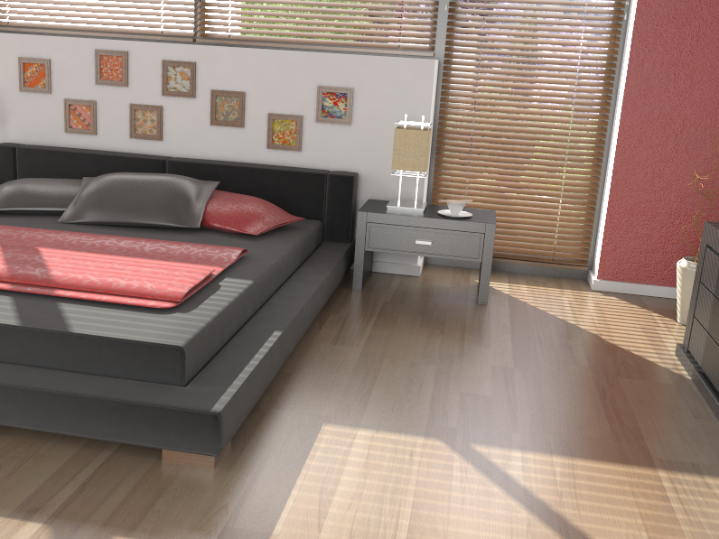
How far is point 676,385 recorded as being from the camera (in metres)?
3.21

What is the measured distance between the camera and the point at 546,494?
2.32 m

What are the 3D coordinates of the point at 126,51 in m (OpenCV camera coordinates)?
(-1.33, -1.24, 4.53)

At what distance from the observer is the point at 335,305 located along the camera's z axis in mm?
3926

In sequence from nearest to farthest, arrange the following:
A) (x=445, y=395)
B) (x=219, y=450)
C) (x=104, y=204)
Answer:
(x=219, y=450) < (x=445, y=395) < (x=104, y=204)

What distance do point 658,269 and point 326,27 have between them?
91.2 inches

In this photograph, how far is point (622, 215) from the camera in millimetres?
4430

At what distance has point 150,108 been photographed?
4582 mm

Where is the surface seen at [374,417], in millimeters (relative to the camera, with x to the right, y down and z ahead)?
(50, 503, 2727)

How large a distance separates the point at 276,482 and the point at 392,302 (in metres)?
1.87

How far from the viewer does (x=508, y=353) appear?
11.3 feet

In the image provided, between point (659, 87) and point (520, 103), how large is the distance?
73 cm

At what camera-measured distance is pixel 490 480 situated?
2.37 m

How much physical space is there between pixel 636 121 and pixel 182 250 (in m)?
2.51

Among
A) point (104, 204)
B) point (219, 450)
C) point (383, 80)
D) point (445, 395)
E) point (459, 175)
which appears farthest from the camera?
point (459, 175)

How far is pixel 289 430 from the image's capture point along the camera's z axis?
8.49 ft

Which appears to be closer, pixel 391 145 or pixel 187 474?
pixel 187 474

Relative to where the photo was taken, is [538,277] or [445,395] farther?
[538,277]

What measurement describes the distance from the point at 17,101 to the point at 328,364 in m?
2.82

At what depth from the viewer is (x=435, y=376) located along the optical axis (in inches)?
123

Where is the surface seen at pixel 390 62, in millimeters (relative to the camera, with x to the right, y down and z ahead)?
(168, -1118, 4324)

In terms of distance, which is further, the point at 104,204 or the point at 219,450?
the point at 104,204

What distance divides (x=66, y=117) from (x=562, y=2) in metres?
2.91
